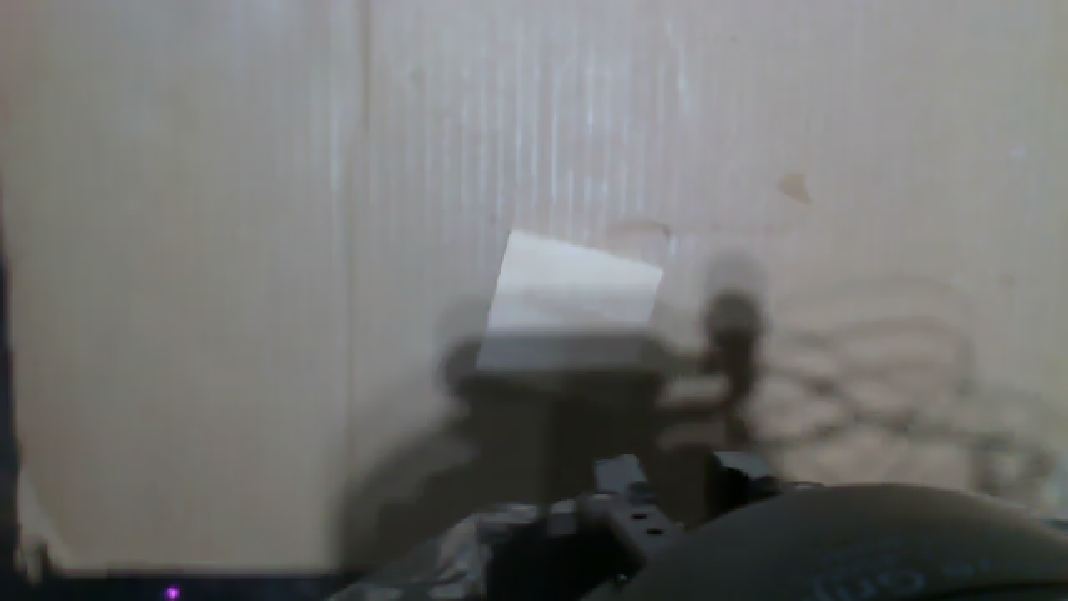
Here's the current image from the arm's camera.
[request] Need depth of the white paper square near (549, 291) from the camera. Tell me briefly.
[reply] About 36.1 cm.
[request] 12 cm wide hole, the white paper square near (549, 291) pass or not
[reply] Yes
